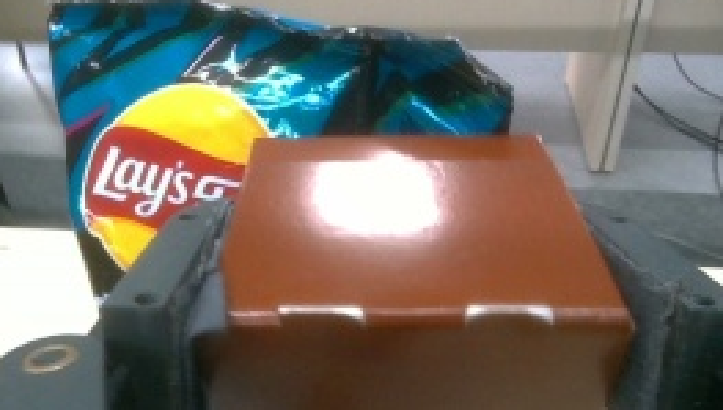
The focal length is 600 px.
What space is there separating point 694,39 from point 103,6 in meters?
1.409

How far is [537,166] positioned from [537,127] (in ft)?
5.659

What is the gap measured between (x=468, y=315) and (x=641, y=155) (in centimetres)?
170.8

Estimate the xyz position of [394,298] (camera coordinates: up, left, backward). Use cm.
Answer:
(-1.2, -0.4, -7.6)

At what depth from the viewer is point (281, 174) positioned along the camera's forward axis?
3.66 inches

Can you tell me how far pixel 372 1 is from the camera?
4.486 ft

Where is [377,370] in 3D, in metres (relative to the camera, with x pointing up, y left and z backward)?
(-0.021, -0.002, -0.077)

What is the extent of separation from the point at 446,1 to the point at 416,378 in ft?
4.496

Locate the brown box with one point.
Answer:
(405, 213)

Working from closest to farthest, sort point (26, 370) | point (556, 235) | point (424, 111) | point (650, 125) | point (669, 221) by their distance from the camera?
point (26, 370)
point (556, 235)
point (424, 111)
point (669, 221)
point (650, 125)

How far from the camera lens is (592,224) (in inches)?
3.68

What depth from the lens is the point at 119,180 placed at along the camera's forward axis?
0.510 feet

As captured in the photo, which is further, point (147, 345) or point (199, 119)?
point (199, 119)

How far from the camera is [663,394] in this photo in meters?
0.075

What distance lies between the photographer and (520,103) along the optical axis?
6.137 feet

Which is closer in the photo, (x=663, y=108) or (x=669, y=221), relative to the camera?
(x=669, y=221)

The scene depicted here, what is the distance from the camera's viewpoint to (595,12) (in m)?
1.327

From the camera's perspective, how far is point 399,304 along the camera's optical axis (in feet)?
0.246
